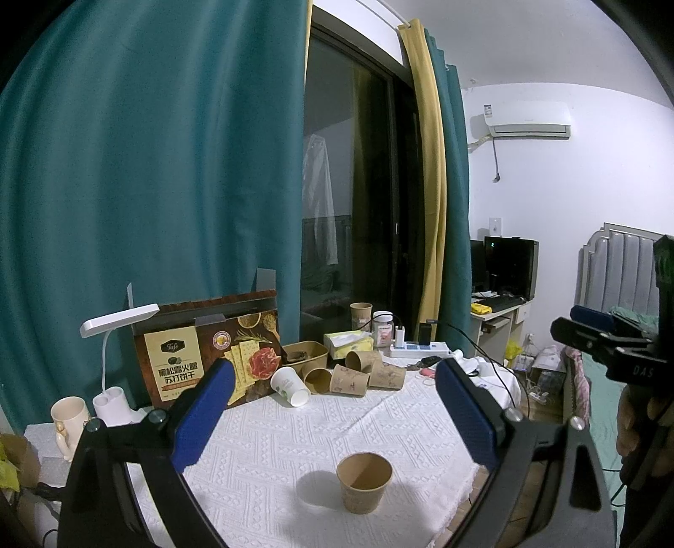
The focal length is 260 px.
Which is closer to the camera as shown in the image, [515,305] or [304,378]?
[304,378]

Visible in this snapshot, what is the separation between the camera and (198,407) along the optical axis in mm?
76

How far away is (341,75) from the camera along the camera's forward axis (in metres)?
1.033

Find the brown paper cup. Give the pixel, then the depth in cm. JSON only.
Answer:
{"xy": [365, 483], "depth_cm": 31.4}

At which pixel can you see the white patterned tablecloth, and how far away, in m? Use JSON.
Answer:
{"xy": [295, 443], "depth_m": 0.437}

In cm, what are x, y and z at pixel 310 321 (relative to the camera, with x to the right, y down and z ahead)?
(-11.6, 17.0, 125.9)

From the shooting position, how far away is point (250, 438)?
0.437 metres

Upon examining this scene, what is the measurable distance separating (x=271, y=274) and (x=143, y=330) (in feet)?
1.110

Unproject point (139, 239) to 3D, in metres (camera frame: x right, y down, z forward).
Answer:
(-0.426, -0.105, 0.444)

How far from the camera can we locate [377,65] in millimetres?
1119

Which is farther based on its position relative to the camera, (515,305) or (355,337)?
(515,305)

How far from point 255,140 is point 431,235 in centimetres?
91.7

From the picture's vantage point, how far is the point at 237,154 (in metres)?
0.568

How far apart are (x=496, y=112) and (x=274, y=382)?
8.647ft

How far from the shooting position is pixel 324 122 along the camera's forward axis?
3.456 ft

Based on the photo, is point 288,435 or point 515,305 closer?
point 288,435

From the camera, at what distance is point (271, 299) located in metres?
0.590

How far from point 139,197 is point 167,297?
24.3 centimetres

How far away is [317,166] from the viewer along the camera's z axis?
1244mm
